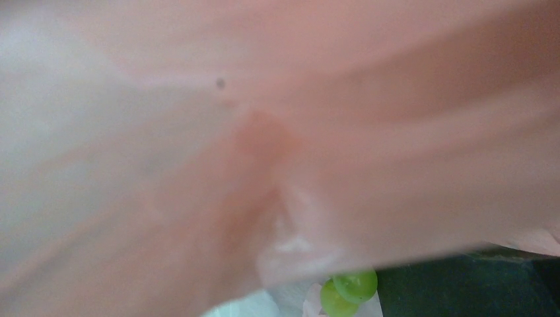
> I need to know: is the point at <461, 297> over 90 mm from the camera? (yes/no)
No.
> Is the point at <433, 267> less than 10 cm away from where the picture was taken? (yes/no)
Yes.
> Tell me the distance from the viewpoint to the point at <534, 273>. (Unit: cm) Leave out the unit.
4.4
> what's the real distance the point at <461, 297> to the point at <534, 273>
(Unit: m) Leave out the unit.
0.019
